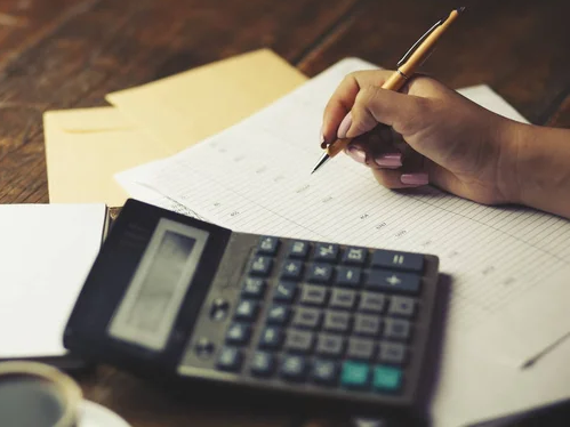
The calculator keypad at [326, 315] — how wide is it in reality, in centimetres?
Approx. 9.3 centimetres

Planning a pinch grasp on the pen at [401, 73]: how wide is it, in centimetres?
Approx. 0.9 centimetres

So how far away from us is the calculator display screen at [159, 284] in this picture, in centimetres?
Approx. 65.8 centimetres

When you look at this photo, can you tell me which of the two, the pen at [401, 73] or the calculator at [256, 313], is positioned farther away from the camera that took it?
The pen

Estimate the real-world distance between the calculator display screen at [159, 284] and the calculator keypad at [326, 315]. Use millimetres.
Approx. 86 millimetres

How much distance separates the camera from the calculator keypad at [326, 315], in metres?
Approx. 0.648 metres

